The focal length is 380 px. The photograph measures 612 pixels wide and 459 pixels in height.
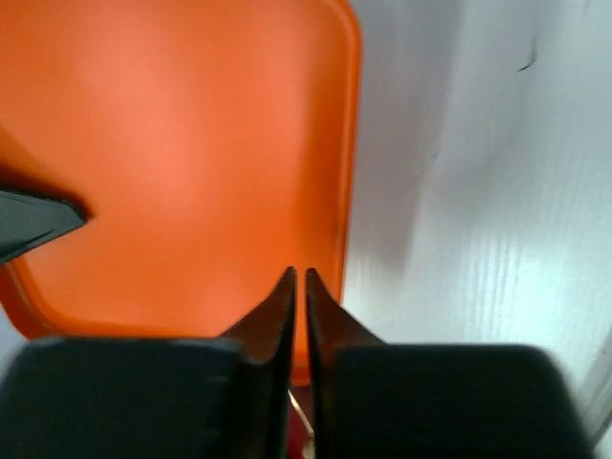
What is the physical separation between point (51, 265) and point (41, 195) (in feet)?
0.148

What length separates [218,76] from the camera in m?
0.150

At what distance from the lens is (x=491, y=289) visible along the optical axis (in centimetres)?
20.8

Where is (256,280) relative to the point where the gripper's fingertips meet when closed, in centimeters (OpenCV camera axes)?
(-2.4, 0.9, 4.6)

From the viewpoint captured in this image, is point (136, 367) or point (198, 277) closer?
point (136, 367)

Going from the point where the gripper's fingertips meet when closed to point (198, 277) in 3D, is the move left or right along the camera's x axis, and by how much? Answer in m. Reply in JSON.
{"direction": "left", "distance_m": 0.054}

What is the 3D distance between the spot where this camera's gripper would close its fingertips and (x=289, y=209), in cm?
3.9

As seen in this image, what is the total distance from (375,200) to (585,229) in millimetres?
110

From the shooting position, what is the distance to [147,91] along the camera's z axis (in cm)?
15.3

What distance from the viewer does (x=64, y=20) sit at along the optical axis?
14.1 cm

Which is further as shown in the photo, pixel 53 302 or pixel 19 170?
pixel 53 302

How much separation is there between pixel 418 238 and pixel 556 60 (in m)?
0.111

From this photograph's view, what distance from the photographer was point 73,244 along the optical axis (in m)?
0.189

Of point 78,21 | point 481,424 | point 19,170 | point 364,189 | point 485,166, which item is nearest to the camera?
point 481,424

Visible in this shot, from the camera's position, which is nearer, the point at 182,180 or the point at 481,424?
the point at 481,424

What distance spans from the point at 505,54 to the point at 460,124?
0.038m

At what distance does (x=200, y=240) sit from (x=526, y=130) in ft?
0.554

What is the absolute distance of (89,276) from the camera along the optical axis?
0.200 meters

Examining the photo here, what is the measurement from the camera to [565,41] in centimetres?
16.5

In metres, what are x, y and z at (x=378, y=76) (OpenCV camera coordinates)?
(0.041, -0.089, 0.217)

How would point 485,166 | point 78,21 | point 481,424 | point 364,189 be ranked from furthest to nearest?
point 364,189 → point 485,166 → point 78,21 → point 481,424

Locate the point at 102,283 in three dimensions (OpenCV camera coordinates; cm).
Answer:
(-11.1, 3.0, 20.2)

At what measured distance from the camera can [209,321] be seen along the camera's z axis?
8.28 inches

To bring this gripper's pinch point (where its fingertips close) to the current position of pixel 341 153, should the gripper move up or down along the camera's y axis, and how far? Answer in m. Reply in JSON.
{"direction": "up", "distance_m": 0.052}

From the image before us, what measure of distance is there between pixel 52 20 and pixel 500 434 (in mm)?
185

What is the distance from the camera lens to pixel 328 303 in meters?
0.103

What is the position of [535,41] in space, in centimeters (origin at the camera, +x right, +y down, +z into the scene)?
(10.5, -8.6, 17.0)
